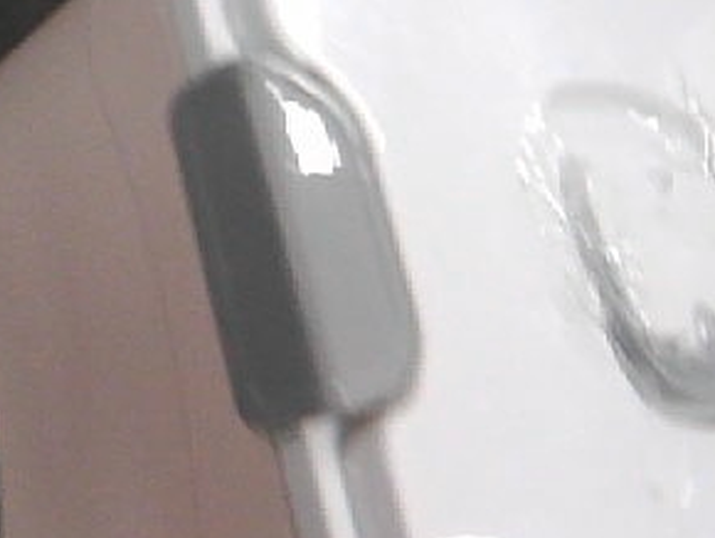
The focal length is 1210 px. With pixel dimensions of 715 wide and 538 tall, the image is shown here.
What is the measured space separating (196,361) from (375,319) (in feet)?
0.139

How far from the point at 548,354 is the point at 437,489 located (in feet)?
0.162

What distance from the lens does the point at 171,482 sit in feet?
0.789

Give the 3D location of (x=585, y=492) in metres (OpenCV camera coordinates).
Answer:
(0.045, 0.044, 0.243)

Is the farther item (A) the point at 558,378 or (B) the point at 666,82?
(B) the point at 666,82

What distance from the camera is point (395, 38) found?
0.249 metres

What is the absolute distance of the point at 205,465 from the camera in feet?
0.762

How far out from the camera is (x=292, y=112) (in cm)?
21.7

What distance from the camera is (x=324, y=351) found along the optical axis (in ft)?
0.675

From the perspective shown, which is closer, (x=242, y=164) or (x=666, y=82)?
(x=242, y=164)

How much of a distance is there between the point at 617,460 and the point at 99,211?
4.76 inches

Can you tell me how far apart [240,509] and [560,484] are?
62mm

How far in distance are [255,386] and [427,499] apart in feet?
0.116

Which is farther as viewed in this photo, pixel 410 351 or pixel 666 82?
pixel 666 82

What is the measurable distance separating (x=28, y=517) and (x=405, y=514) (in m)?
0.108

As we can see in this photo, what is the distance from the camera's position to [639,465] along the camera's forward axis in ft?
0.853

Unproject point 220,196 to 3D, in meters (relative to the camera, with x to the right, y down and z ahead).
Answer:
(-0.024, -0.013, 0.213)

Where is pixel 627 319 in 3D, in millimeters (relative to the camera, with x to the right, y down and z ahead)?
(62, 12, 277)

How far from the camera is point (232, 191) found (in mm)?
211

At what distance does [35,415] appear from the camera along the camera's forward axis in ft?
0.902

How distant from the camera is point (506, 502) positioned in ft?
0.733
